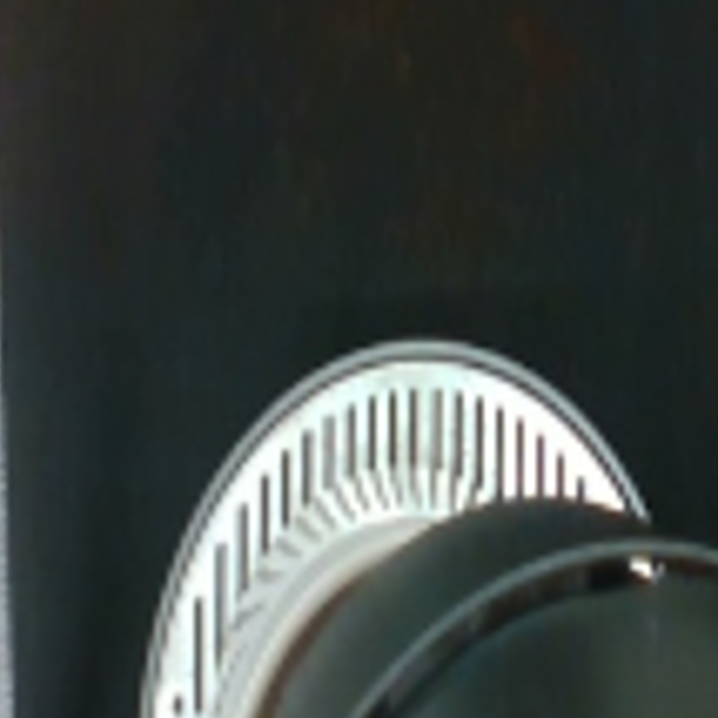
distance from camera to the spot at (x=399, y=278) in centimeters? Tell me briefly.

The distance between the lens and the spot at (x=399, y=278) is 46.5 centimetres.

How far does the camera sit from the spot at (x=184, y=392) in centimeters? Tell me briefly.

The spot at (x=184, y=392) sits 46.1 centimetres from the camera.

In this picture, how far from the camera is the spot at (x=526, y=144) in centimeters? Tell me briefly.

From where the picture was taken, the spot at (x=526, y=144) is about 46.7 centimetres away.

